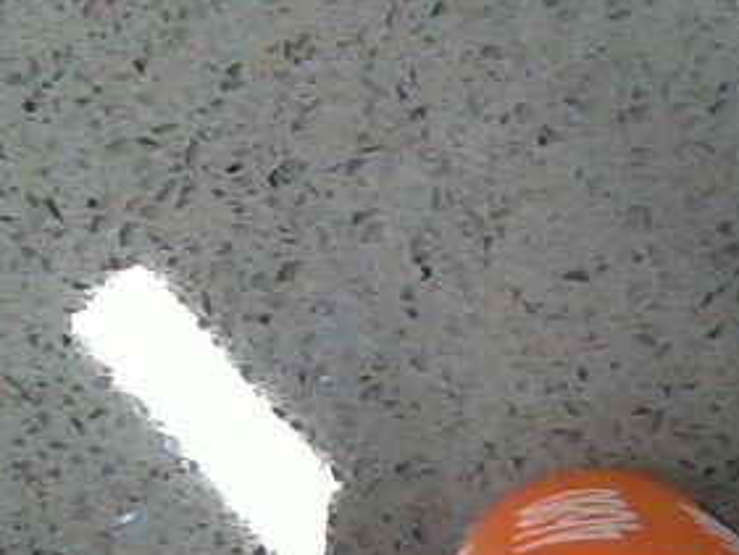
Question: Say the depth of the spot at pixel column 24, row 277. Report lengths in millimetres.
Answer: Somewhere near 159 millimetres.

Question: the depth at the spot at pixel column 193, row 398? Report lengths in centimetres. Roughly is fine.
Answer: About 15 centimetres.

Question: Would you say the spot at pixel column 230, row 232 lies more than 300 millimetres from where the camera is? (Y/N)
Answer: N

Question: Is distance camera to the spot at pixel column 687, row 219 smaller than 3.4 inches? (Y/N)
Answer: N

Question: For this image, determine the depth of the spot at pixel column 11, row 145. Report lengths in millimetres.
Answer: It's roughly 161 millimetres from the lens.

